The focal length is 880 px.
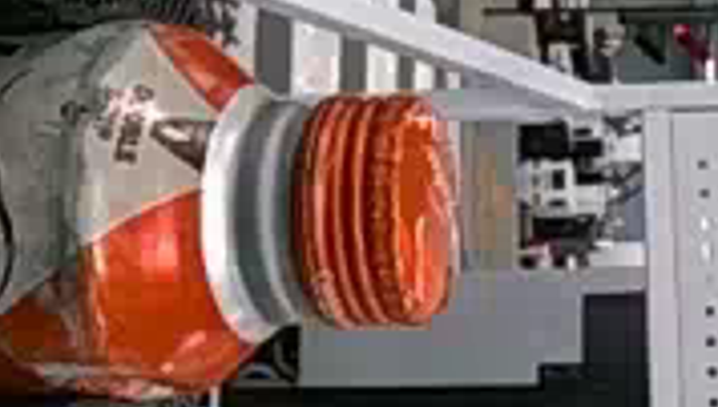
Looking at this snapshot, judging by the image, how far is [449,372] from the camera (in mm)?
2078

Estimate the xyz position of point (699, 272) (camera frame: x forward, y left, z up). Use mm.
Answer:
(444, -181, -37)

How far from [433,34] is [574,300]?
5.648 feet

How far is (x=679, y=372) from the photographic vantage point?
0.439 meters

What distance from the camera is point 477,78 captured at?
0.422 m

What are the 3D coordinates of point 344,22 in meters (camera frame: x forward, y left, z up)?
(0.363, 0.004, 0.074)

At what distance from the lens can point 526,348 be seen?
6.674 ft

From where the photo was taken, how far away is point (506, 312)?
81.60 inches

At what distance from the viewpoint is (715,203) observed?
44.7 cm

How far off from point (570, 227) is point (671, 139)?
7531 millimetres

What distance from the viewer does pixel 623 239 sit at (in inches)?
300.98

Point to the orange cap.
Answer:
(381, 215)

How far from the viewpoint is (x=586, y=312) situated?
1.442 meters
